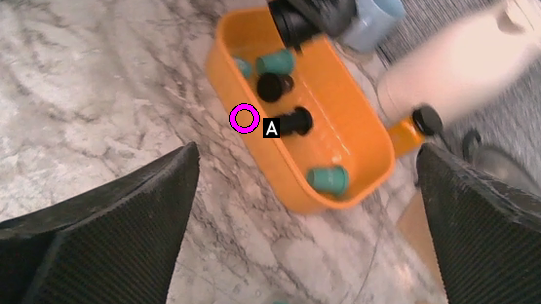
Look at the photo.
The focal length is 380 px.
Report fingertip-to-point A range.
25.6 cm.
